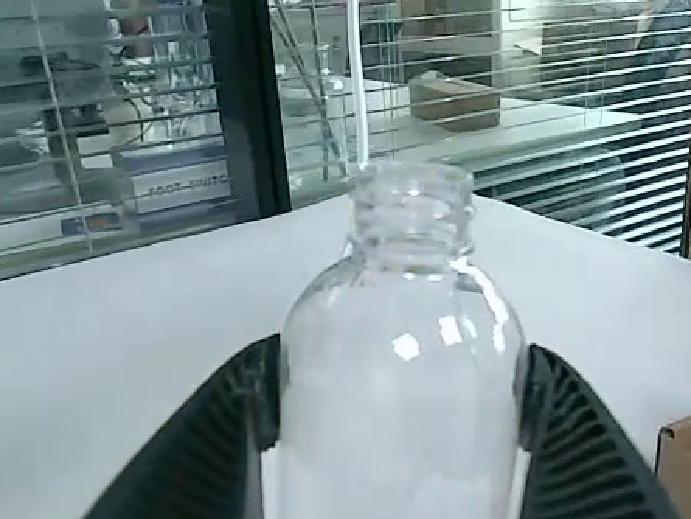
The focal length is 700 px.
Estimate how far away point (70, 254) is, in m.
0.748
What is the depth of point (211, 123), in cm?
77.9
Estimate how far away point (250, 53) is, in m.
0.754
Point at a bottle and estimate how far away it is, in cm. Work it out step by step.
Position in the image: (404, 353)
Edges: (281, 411), (517, 418)
Span in pixels = √((517 - 281)² + (418 - 411)²) = 236 px
Physical span ≈ 4.2 cm
Depth = focal length · physical span / span in pixels = 700 · 4.2 / 236 = 12.5 cm
